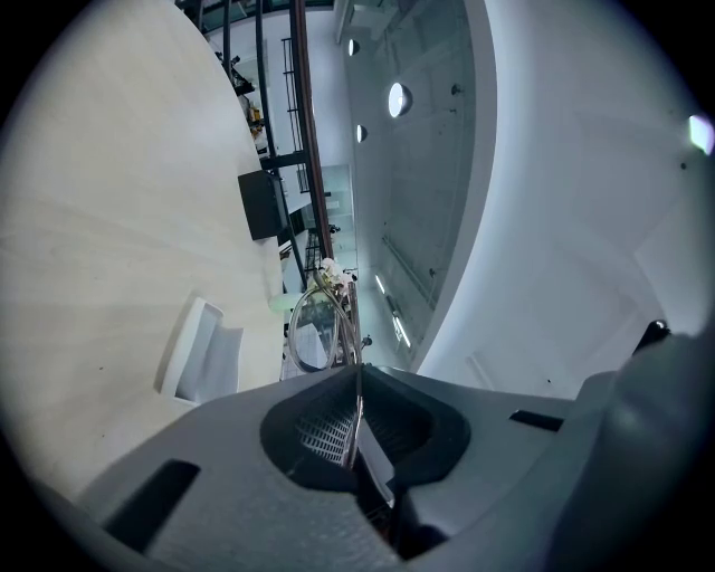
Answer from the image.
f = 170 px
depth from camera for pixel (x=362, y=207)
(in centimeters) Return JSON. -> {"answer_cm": 538.9}
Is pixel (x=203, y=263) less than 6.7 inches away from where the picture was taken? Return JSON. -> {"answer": false}
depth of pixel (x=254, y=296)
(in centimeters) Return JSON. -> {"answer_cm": 44.2}
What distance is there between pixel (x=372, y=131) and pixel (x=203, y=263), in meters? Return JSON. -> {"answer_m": 5.732}
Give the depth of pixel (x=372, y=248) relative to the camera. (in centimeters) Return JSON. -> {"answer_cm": 638.9}
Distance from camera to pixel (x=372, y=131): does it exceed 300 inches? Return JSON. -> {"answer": false}
